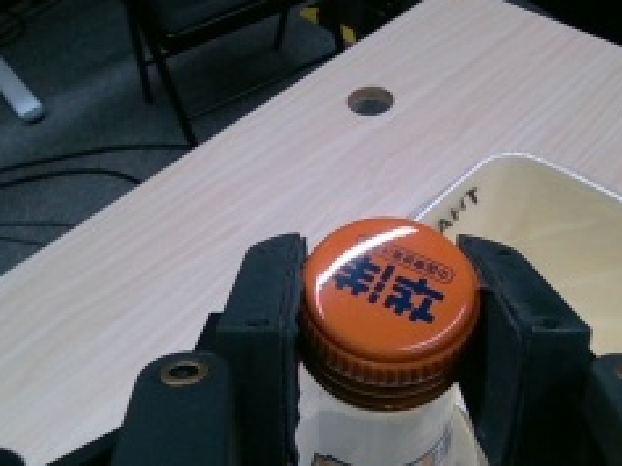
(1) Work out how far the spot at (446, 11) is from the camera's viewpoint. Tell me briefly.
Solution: 70.8 cm or so.
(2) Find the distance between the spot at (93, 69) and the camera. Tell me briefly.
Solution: Depth: 183.4 cm.
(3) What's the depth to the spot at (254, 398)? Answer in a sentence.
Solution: I'd estimate 7.7 cm.
